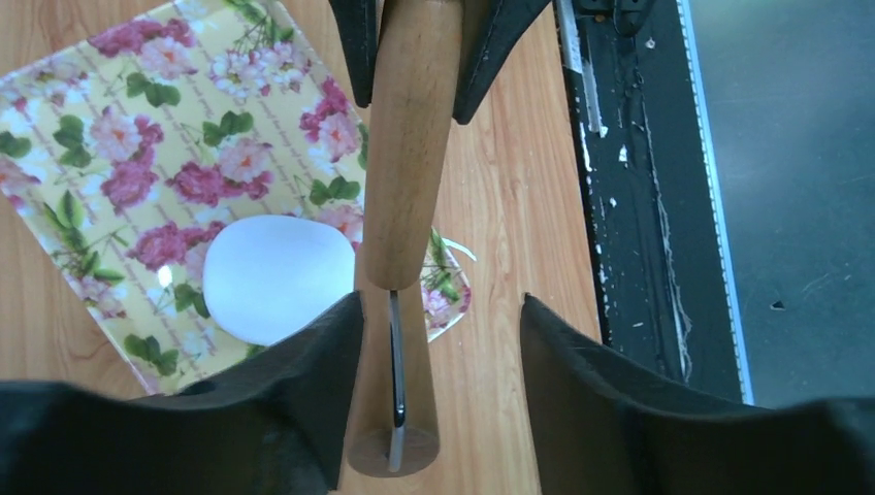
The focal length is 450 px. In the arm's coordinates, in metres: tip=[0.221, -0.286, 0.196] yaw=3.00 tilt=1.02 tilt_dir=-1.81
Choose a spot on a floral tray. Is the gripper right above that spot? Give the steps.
Floral tray: at (184, 128)
Spot straight below the gripper: (401, 305)
Offset right in the picture: about -0.156 m
Offset up in the picture: about 0.121 m
Picture right, in the arm's axes = (cos(yaw), sin(yaw)) = (cos(3.00), sin(3.00)) = (-0.990, 0.141)
Picture up, in the arm's axes = (-sin(yaw), cos(yaw)) = (-0.141, -0.990)
Move = offset right * picture right + offset up * picture up = -0.156 * (-0.990, 0.141) + 0.121 * (-0.141, -0.990) = (0.137, -0.142) m
Goal = tip + move = (0.221, -0.286) + (0.137, -0.142) = (0.358, -0.428) m
Length of the move = sqrt(0.137^2 + (-0.142)^2) = 0.197 m
Lined up (within 0.02 m)? 0.197 >= 0.02, so no
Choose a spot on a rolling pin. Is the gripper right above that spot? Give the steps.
Rolling pin: at (390, 451)
Spot straight below the gripper: (401, 305)
Offset right in the picture: about -0.016 m
Offset up in the picture: about -0.045 m
Picture right, in the arm's axes = (cos(yaw), sin(yaw)) = (cos(3.00), sin(3.00)) = (-0.990, 0.141)
Picture up, in the arm's axes = (-sin(yaw), cos(yaw)) = (-0.141, -0.990)
Move = offset right * picture right + offset up * picture up = -0.016 * (-0.990, 0.141) + (-0.045) * (-0.141, -0.990) = (0.022, 0.042) m
Goal = tip + move = (0.221, -0.286) + (0.022, 0.042) = (0.243, -0.244) m
Length of the move = sqrt(0.022^2 + 0.042^2) = 0.047 m
Lined up (within 0.02 m)? 0.047 >= 0.02, so no
